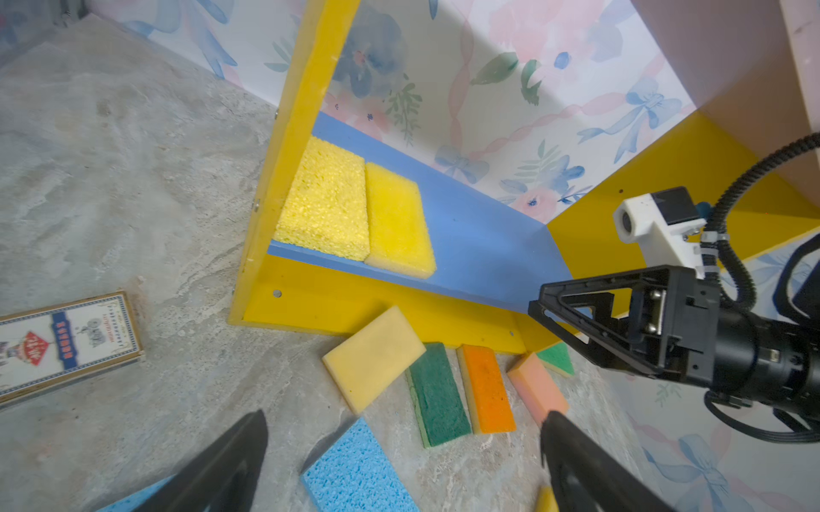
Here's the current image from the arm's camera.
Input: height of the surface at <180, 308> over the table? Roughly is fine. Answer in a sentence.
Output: Measured up from the table, the surface at <180, 308> is at 0 millimetres.
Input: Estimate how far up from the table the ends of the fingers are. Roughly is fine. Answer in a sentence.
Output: To bring its tips level with the table, the hand must descend 240 millimetres.
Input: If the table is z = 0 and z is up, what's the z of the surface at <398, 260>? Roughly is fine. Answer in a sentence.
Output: The surface at <398, 260> is 157 millimetres above the table.
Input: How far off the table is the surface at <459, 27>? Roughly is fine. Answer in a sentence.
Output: Relative to the table, the height of the surface at <459, 27> is 262 millimetres.
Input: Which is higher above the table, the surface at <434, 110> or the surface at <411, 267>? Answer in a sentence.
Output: The one that's higher is the surface at <411, 267>.
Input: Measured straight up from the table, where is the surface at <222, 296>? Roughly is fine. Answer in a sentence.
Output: Measured up from the table, the surface at <222, 296> is at 0 millimetres.
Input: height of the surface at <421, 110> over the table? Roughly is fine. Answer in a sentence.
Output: Measured up from the table, the surface at <421, 110> is at 120 millimetres.
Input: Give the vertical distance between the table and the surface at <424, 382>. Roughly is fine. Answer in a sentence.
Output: The surface at <424, 382> is 18 millimetres above the table.
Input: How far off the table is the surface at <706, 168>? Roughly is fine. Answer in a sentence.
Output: Relative to the table, the height of the surface at <706, 168> is 359 millimetres.
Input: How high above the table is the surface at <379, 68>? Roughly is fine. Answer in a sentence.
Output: Relative to the table, the height of the surface at <379, 68> is 140 millimetres.
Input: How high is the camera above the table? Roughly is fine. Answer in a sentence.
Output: The lens's height over the table is 329 millimetres.
